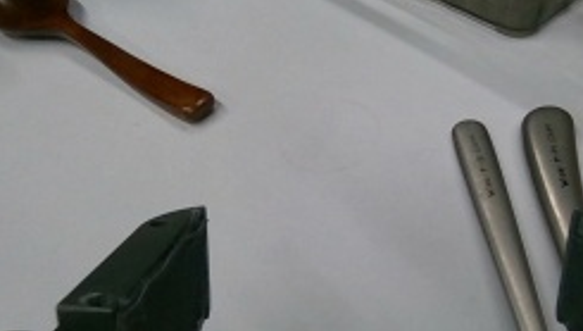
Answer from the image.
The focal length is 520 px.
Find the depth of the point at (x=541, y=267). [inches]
5.7 in.
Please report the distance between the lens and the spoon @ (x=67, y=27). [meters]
0.273 m.
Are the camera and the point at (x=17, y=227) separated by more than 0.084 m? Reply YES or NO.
YES.
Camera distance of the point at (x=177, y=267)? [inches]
3.1 in.
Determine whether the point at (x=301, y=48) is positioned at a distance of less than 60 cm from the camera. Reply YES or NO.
YES.
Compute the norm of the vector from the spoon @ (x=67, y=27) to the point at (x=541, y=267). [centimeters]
24.6 cm.
